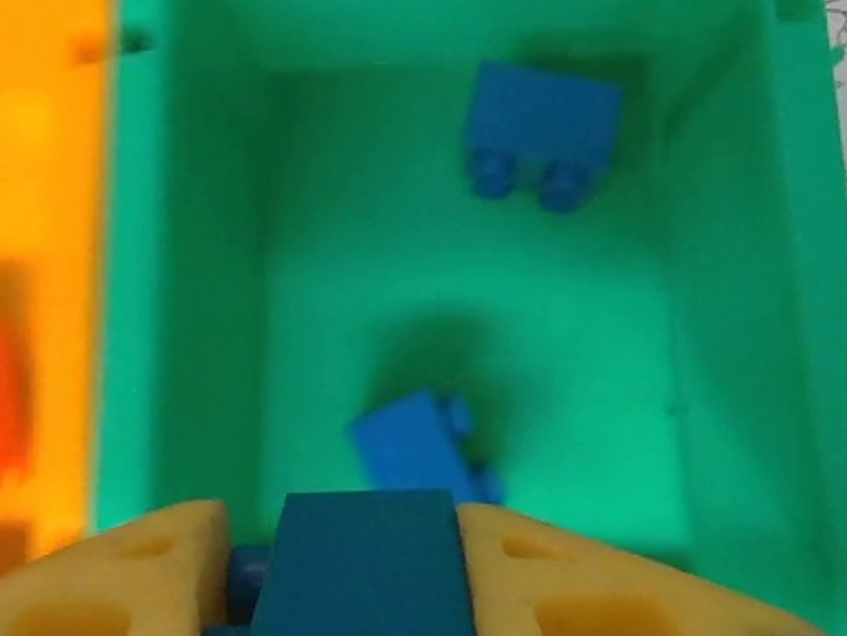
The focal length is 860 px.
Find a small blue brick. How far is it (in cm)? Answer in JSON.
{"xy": [537, 130], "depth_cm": 18.7}
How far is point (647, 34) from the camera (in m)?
0.196
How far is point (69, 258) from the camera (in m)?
0.150
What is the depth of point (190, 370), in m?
0.156
